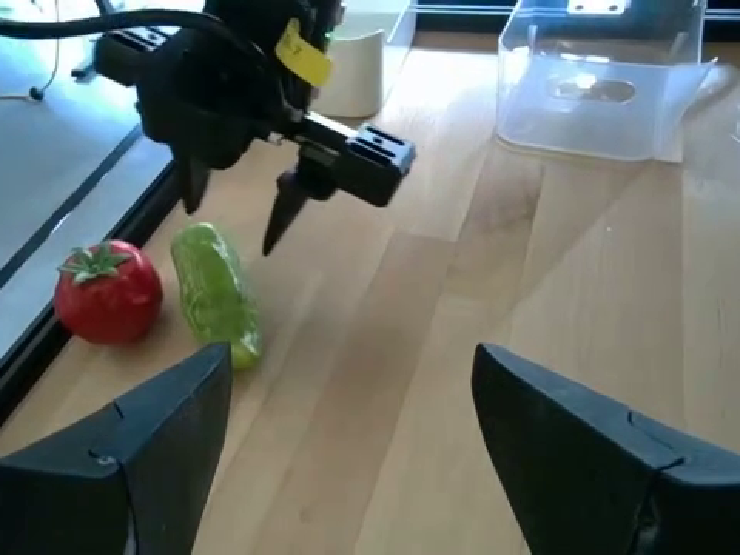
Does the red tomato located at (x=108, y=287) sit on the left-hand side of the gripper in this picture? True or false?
True.
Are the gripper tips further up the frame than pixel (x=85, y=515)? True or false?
True.
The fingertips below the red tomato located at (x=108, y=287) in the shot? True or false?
True.
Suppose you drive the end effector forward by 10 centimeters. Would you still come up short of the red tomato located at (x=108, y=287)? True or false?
True.
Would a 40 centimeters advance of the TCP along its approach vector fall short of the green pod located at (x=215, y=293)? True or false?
False.
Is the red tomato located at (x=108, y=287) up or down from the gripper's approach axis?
Down.
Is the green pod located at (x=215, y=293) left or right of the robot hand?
left
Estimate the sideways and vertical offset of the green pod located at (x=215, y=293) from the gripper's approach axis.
6.8 centimeters to the left; 6.3 centimeters down.
